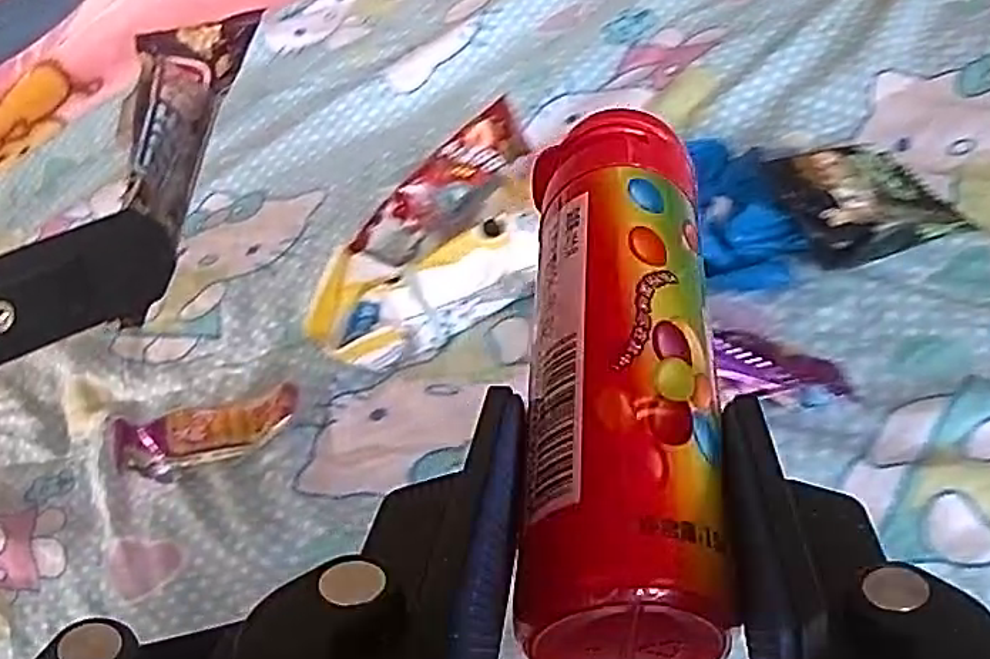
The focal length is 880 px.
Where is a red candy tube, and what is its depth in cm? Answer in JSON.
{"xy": [626, 562], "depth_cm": 9.1}
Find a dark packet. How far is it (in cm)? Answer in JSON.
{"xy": [855, 202], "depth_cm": 28.7}
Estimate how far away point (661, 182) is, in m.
0.142
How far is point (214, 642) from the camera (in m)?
0.073
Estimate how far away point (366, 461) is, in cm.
27.7
